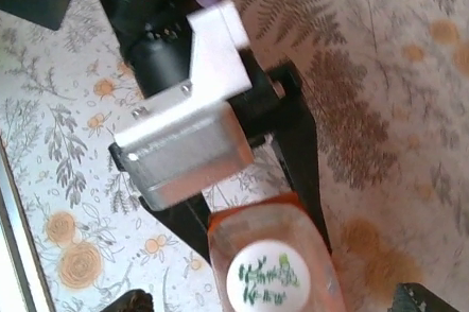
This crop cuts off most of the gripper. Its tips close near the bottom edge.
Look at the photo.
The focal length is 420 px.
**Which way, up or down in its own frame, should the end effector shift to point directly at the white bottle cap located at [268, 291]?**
In the end effector's frame, pointing straight at the white bottle cap located at [268, 291] requires the gripper to move down.

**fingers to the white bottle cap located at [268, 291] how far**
The white bottle cap located at [268, 291] is 1.7 inches away.

